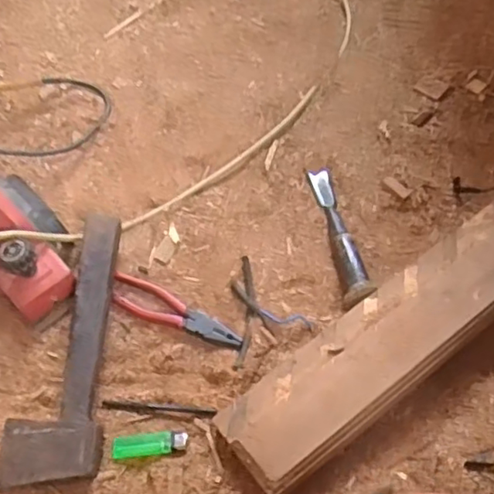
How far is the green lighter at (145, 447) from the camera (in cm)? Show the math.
Opposite edges: (111, 449), (188, 440)
Physical size ≈ 8.7 cm
Size in the image = √((188 − 111)² + (449 − 440)²) = 78 px
Focal length ≈ 610 px
Distance from the camera = focal length × physical size ÷ size in the image = 610 × 8.7 ÷ 78 = 68.0 cm
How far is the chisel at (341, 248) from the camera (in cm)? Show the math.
Opposite edges: (323, 168), (359, 302)
Physical size ≈ 18.7 cm
Size in the image = √((359 − 323)² + (302 − 168)²) = 139 px
Distance from the camera = focal length × physical size ÷ size in the image = 610 × 18.7 ÷ 139 = 82.1 cm
